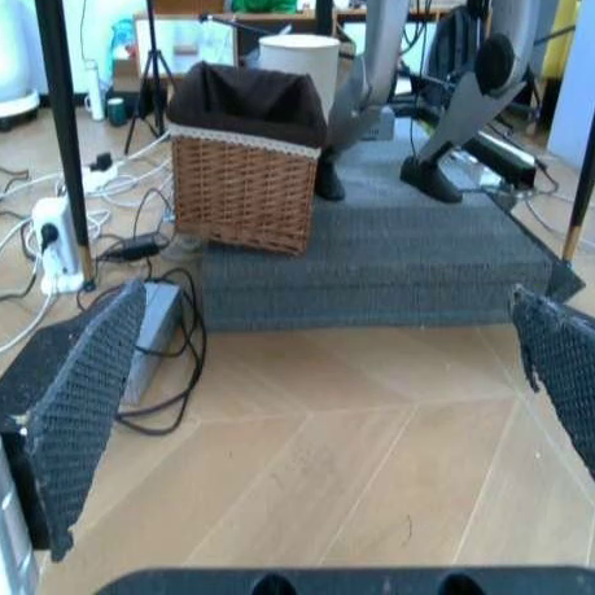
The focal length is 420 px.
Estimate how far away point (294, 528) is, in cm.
60.0
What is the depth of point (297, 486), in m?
0.648
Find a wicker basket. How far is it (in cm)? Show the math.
Pixel: (243, 186)
Opposite edges: (177, 179), (311, 201)
Size in pixels = √((311 − 177)² + (201 − 179)²) = 136 px
Physical size ≈ 28.1 cm
Depth = focal length × physical size / size in pixels = 420 × 28.1 / 136 = 86.8 cm
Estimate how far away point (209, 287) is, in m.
0.886
